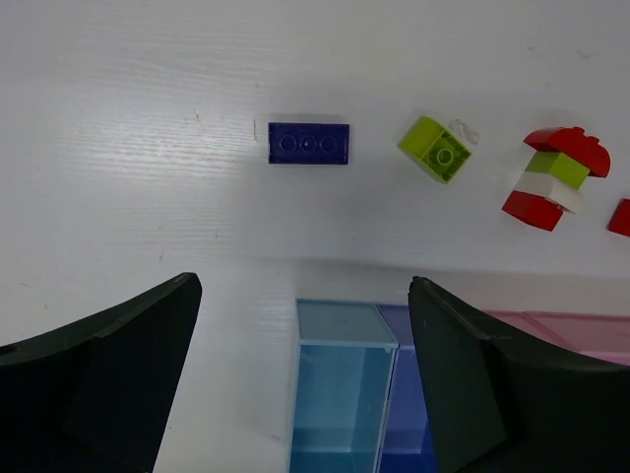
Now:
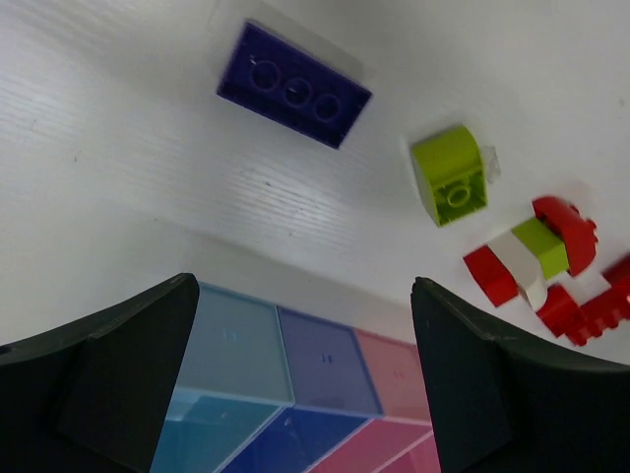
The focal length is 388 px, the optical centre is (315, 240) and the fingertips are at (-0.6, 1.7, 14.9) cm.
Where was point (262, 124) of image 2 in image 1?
[300, 171]
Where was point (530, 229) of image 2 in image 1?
[537, 160]
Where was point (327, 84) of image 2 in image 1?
[322, 132]
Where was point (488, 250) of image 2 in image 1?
[517, 193]
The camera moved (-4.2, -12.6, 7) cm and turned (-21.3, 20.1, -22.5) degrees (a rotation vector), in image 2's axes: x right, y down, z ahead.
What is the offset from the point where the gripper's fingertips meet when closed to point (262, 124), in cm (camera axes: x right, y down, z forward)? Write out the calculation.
Match in image 1: (300, 171)
Lens distortion: small
Without the rotation = (300, 171) rotated by (21.3, -20.1, 22.5) degrees = (212, -37)
Disparity in y = -37 − 124 = -161 px
Pixels from centre = -37 − 240 = -277 px
Depth = (focal length × move down − pixels from centre × move ahead) ÷ disparity = (388 × (-12.6) − (-277) × 7) ÷ (-161) = (-4888.8 − (-1939)) ÷ (-161) = -2949.8 ÷ (-161) = 18.3 cm
Right of the camera = (x − centre x) × depth ÷ focal length = (262 − 315) × 18.3 ÷ 388 = -2.5 cm
Down from the camera = (y − centre y) × depth ÷ focal length = (124 − 240) × 18.3 ÷ 388 = -5.5 cm
Offset = (right, down, depth) − fingertips = (-2.5, -5.5, 18.3) − (-0.6, 1.7, 14.9) = (-1.9, -7.2, 3.4) cm
Between the fingers? no
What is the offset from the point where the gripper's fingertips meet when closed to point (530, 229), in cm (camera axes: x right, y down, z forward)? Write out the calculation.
Match in image 1: (537, 160)
Lens distortion: small
Without the rotation = (537, 160) rotated by (21.3, -20.1, 22.5) degrees = (437, 85)
Disparity in y = 85 − 229 = -144 px
Pixels from centre = 85 − 240 = -155 px
Depth = (focal length × move down − pixels from centre × move ahead) ÷ disparity = (388 × (-12.6) − (-155) × 7) ÷ (-144) = (-4888.8 − (-1085)) ÷ (-144) = -3803.8 ÷ (-144) = 26.4 cm
Right of the camera = (x − centre x) × depth ÷ focal length = (530 − 315) × 26.4 ÷ 388 = 14.6 cm
Down from the camera = (y − centre y) × depth ÷ focal length = (229 − 240) × 26.4 ÷ 388 = -0.7 cm
Offset = (right, down, depth) − fingertips = (14.6, -0.7, 26.4) − (-0.6, 1.7, 14.9) = (15.2, -2.4, 11.5) cm
Between the fingers? no
